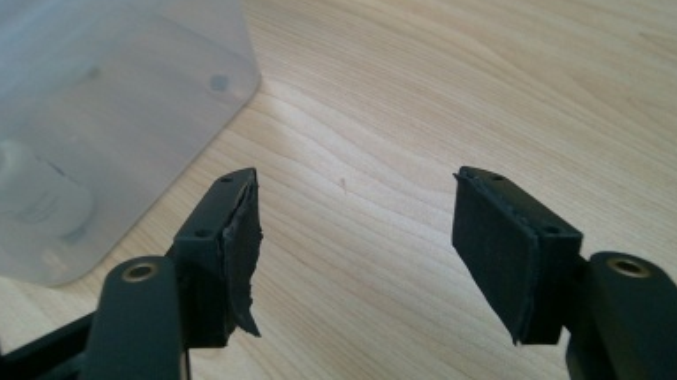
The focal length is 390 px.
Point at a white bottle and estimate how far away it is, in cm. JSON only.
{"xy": [16, 188], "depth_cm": 13.9}
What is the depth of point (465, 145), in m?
0.21
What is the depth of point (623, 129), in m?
0.21
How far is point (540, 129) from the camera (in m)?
0.21
